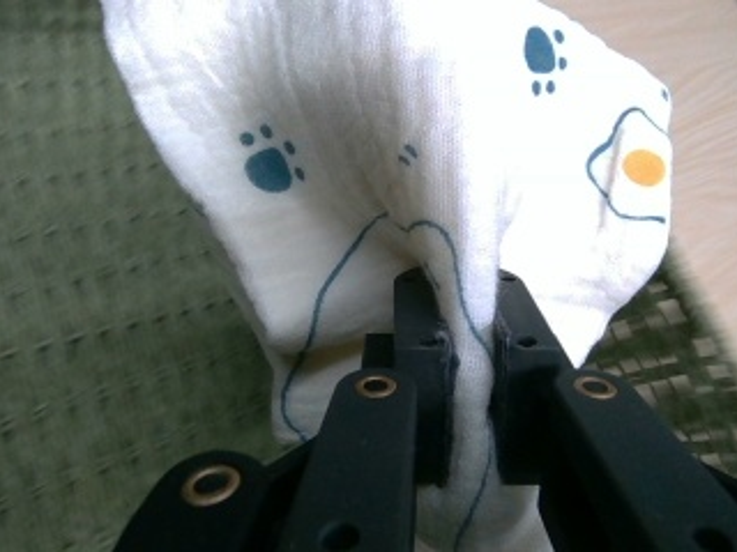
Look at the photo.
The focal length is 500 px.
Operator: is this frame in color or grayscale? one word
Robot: Color
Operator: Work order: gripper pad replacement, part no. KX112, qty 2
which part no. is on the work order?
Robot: The part number is KX112.
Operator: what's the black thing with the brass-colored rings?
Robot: It's a gripper.
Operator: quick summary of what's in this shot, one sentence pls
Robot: A black gripper is pinching a white cloth printed with blue paw prints, over a green woven surface with light wood-look surface at the upper right.
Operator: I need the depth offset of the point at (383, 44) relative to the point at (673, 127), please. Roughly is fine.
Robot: Depth difference is -0.32 metres.
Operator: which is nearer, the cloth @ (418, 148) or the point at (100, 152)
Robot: The cloth @ (418, 148) is closer.
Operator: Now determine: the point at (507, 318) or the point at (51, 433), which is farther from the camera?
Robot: Looks like the point at (51, 433).
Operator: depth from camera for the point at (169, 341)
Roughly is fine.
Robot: It's roughly 0.22 metres from the lens.
